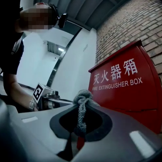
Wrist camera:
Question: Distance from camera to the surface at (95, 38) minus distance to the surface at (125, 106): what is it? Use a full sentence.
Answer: The surface at (95, 38) sits deeper in the scene than the surface at (125, 106), by 93.7 cm.

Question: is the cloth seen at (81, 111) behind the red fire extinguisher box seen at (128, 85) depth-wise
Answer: No.

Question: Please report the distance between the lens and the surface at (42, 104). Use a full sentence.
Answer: The surface at (42, 104) has a depth from the camera of 14.7 cm.

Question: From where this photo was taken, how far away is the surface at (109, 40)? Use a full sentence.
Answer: The z-distance from the camera to the surface at (109, 40) is 53.7 cm.

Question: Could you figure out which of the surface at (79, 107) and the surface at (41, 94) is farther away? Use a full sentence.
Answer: Between the surface at (41, 94) and the surface at (79, 107), the one that lies farther from the camera is the surface at (41, 94).

